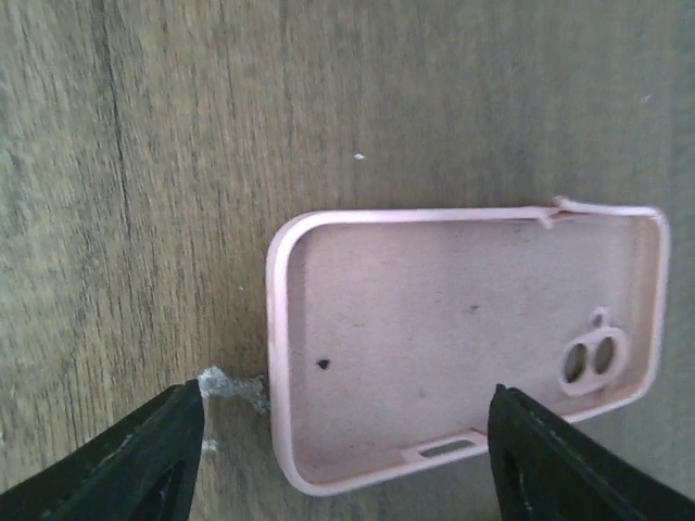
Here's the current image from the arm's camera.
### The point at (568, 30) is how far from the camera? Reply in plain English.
In this image, the depth of the point at (568, 30) is roughly 13.9 centimeters.

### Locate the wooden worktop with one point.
(163, 163)

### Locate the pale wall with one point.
I don't see a pale wall.

